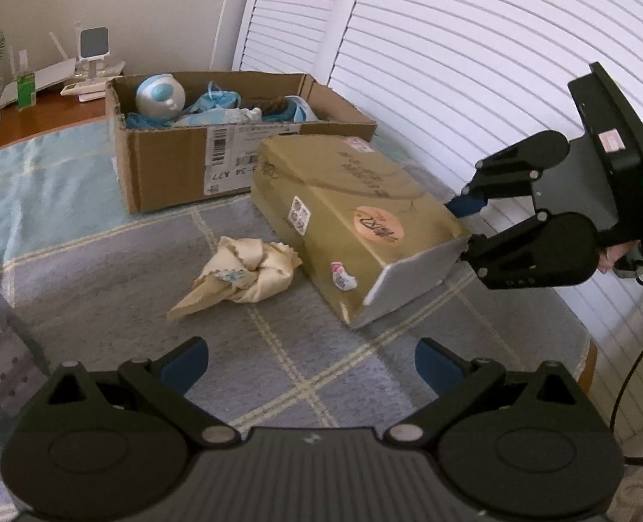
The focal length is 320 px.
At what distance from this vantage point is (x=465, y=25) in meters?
0.296

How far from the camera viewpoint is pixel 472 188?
0.233 meters

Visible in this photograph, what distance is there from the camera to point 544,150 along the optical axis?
0.624 feet

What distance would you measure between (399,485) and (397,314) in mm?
170

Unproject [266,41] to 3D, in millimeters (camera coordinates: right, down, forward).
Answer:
(-135, -561, 663)

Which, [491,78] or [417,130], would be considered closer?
[491,78]

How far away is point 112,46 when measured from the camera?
1.829ft

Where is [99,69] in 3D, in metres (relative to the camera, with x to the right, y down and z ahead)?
(-0.500, -0.439, 0.491)

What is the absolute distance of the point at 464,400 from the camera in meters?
0.069

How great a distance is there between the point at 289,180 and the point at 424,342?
0.126 meters

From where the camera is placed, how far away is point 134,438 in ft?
0.164

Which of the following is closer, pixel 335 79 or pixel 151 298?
pixel 151 298

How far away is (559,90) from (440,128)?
0.583 feet

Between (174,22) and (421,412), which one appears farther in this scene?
(174,22)

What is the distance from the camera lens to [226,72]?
281mm

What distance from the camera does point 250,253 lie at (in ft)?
0.548

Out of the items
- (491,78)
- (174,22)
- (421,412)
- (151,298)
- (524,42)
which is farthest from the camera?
(174,22)

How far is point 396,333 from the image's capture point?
0.199m

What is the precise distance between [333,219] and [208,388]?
0.111 meters

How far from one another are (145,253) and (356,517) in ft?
0.648

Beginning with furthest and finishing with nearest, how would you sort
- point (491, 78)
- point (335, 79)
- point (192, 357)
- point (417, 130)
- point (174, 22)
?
point (174, 22) → point (335, 79) → point (417, 130) → point (491, 78) → point (192, 357)

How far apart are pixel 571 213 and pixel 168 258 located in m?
0.262

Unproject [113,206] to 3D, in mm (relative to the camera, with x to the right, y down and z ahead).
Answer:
(-160, -43, 205)
